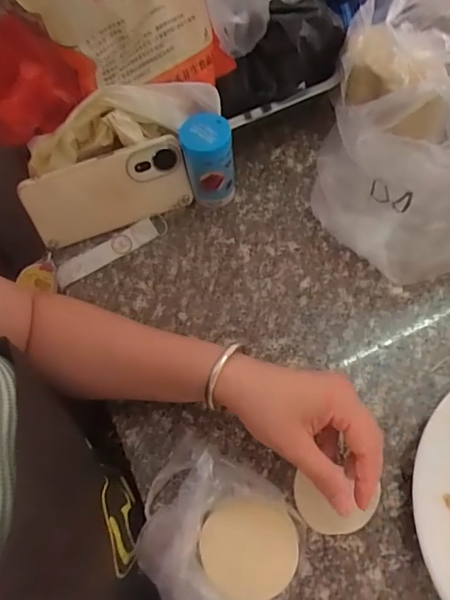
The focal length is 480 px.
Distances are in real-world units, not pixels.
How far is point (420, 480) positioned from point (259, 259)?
9.67 inches

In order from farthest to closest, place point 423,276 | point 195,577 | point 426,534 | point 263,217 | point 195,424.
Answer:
1. point 263,217
2. point 423,276
3. point 195,424
4. point 426,534
5. point 195,577

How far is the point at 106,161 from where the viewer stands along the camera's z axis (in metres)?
0.475

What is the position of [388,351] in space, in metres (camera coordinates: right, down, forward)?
(0.147, 0.047, 0.434)

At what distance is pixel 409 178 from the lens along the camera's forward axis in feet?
1.346

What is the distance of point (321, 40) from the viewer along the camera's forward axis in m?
0.511

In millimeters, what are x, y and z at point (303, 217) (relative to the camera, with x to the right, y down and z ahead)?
(83, -88, 510)

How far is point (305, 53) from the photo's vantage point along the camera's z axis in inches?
20.04

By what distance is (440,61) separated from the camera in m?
0.481

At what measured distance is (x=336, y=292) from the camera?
1.527ft

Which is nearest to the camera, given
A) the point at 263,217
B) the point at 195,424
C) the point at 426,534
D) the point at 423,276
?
the point at 426,534

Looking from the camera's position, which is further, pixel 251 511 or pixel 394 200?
pixel 394 200

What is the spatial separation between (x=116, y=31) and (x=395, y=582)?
0.535 metres

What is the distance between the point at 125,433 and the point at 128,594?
0.121 m

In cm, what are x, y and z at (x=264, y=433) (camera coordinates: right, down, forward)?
(2.7, 9.1, 32.8)

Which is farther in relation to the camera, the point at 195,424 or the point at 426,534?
the point at 195,424

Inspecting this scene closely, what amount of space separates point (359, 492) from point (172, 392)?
14.8 centimetres

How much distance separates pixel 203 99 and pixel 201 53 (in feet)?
0.190

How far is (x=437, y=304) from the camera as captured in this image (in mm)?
452

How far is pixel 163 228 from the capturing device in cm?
51.6

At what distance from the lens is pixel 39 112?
48.2cm

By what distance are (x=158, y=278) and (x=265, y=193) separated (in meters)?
0.152
